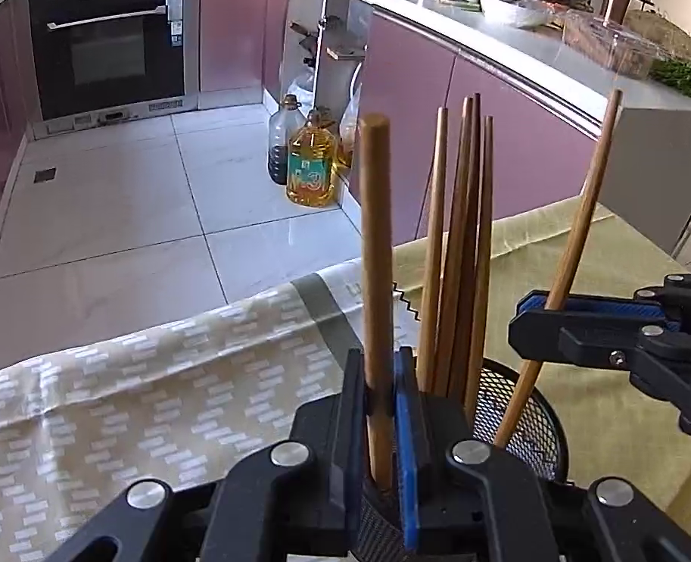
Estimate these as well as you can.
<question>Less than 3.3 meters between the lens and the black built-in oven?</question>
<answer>Yes</answer>
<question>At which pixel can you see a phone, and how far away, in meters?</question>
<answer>Not in the image</answer>
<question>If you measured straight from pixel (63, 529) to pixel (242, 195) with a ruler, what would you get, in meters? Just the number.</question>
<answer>1.59</answer>
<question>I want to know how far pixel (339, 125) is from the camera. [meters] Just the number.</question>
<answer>1.66</answer>
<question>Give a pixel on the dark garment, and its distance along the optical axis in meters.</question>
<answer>Not in this picture</answer>
